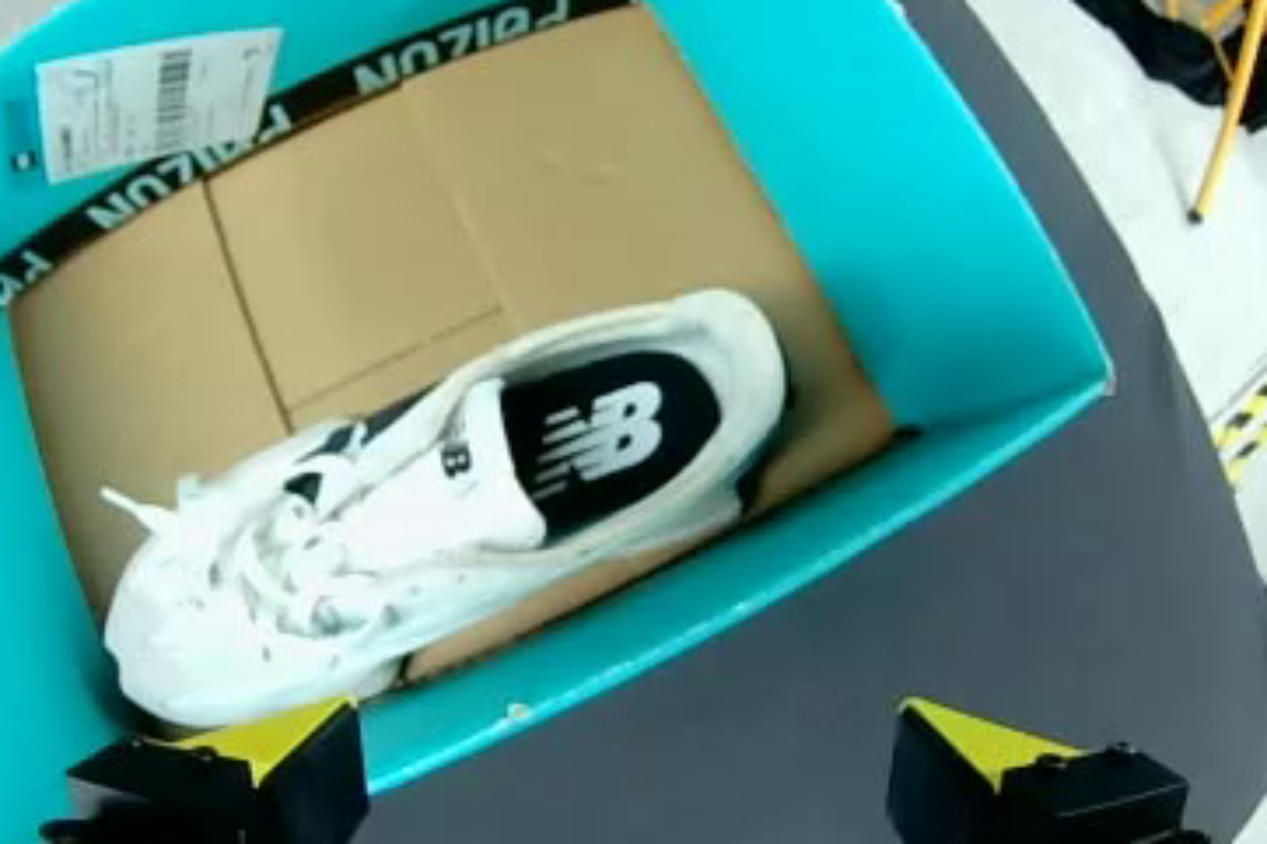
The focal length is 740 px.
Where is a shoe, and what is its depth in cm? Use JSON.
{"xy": [288, 586], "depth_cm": 22.7}
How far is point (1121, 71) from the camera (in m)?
1.366
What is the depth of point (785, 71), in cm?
27.6
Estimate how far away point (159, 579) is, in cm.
23.4
